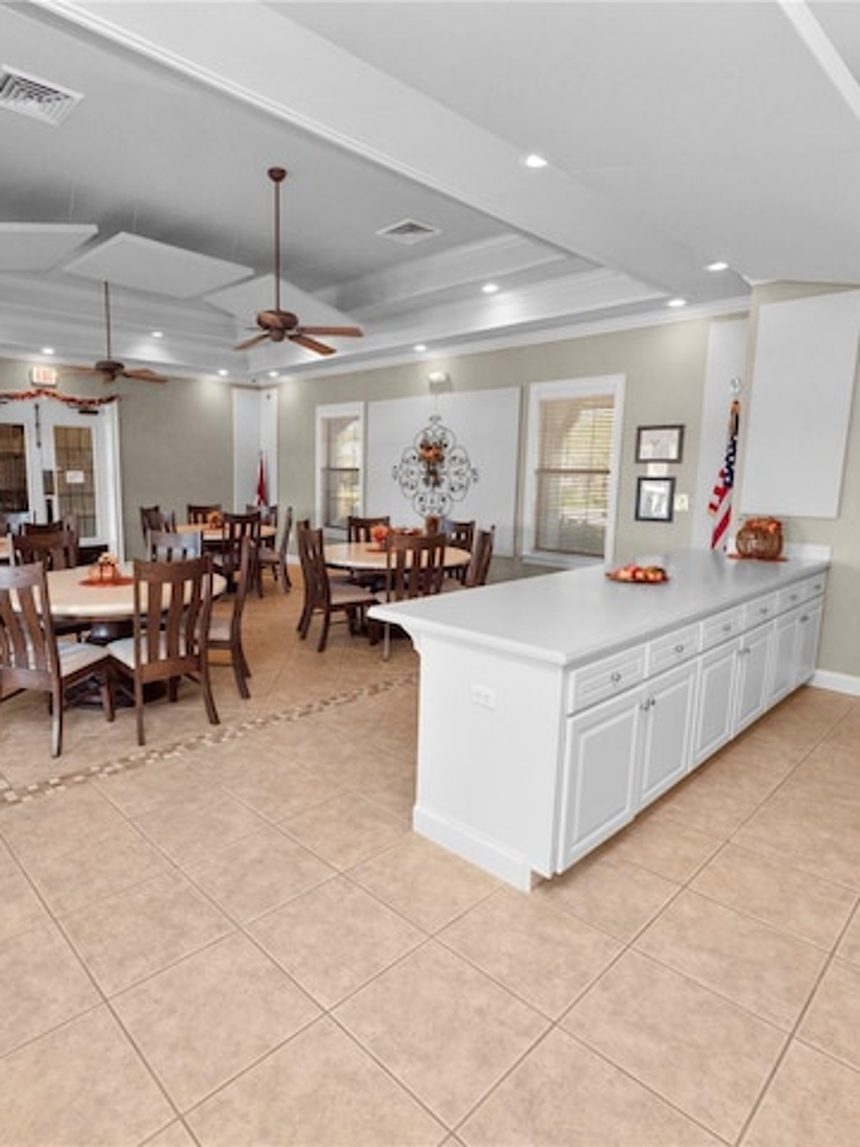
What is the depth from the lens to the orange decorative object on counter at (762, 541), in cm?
412.1
